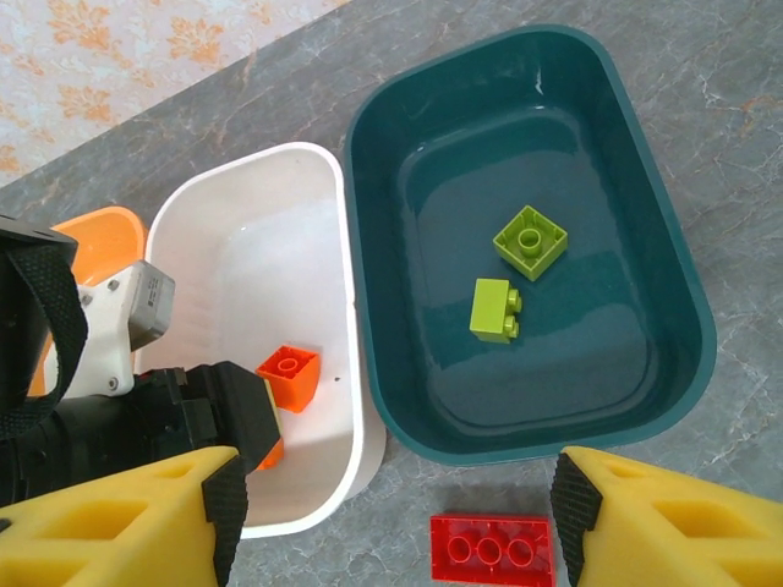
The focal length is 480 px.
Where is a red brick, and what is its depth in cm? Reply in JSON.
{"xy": [492, 548], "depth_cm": 25.3}
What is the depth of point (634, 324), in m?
0.273
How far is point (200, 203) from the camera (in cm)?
36.4
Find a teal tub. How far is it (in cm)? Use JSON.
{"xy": [416, 159], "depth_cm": 35.6}
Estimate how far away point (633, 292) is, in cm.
27.7
